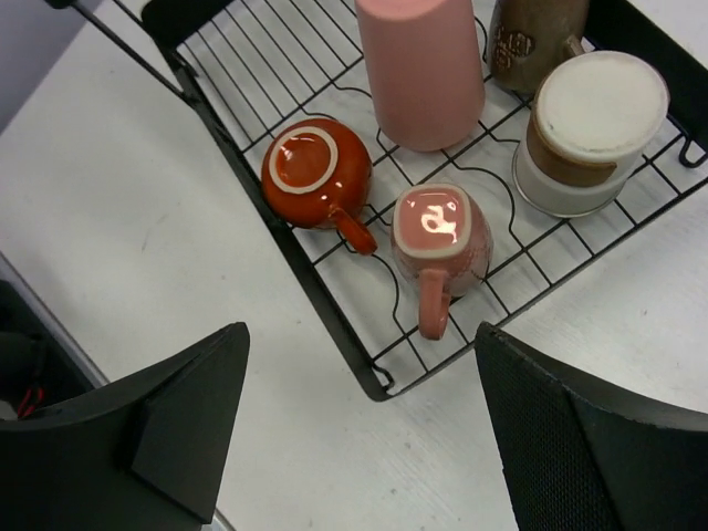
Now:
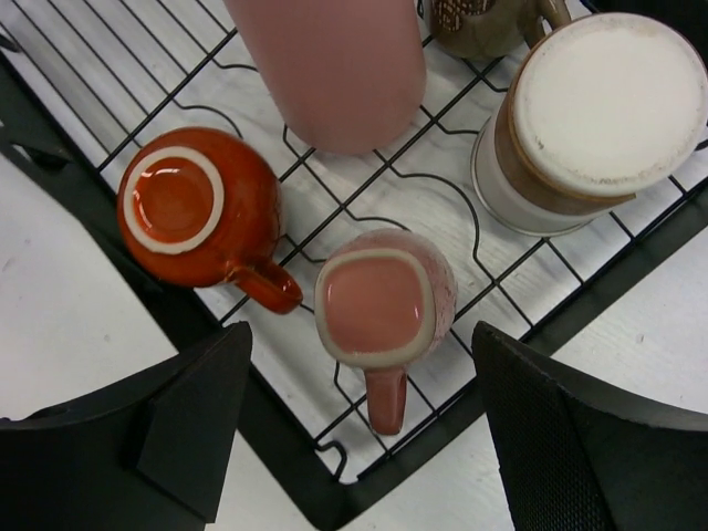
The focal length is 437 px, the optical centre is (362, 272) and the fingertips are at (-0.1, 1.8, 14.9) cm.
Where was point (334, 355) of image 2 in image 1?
[400, 261]
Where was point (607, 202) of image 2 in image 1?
[598, 169]
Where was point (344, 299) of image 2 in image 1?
[412, 214]
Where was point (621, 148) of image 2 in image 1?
[604, 130]
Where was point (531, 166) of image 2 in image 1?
[544, 141]
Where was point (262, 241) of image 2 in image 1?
[354, 201]
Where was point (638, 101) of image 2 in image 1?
[618, 102]
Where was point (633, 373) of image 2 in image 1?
[636, 339]
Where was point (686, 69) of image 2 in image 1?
[651, 84]
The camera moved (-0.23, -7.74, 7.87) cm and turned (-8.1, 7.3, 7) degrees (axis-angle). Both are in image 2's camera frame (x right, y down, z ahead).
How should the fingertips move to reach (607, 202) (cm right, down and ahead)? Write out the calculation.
In image 1: (598, 169)
Lens distortion: small
Without the rotation = (598, 169) rotated by (8.1, -7.3, -7) degrees = (522, 84)
Shift in y = 84 - 202 = -118 px
Pixels from centre = 84 - 272 = -188 px
Depth = (focal length * move down - pixels from centre * move ahead) / shift = (437 * (-7.74) - (-188) * 7.87) / (-118) = (-3382.38 - (-1479.56)) / (-118) = -1902.82 / (-118) = 16.1 cm
Right of the camera = (x - centre x) * depth / focal length = (607 - 362) * 16.1 / 437 = 9.0 cm
Down from the camera = (y - centre y) * depth / focal length = (202 - 272) * 16.1 / 437 = -2.6 cm
From the fingertips = (right, down, depth) - fingertips = (9.0, -2.6, 16.1) - (-0.1, 1.8, 14.9) = (9.1, -4.4, 1.2) cm
Between the fingers? no
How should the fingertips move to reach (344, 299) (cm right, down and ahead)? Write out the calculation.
In image 1: (412, 214)
Lens distortion: small
Without the rotation = (412, 214) rotated by (8.1, -7.3, -7) degrees = (345, 148)
Shift in y = 148 - 299 = -151 px
Pixels from centre = 148 - 272 = -124 px
Depth = (focal length * move down - pixels from centre * move ahead) / shift = (437 * (-7.74) - (-124) * 7.87) / (-151) = (-3382.38 - (-975.88)) / (-151) = -2406.5 / (-151) = 15.9 cm
Right of the camera = (x - centre x) * depth / focal length = (344 - 362) * 15.9 / 437 = -0.7 cm
Down from the camera = (y - centre y) * depth / focal length = (299 - 272) * 15.9 / 437 = 1.0 cm
From the fingertips = (right, down, depth) - fingertips = (-0.7, 1.0, 15.9) - (-0.1, 1.8, 14.9) = (-0.6, -0.8, 1.0) cm
Between the fingers? maybe
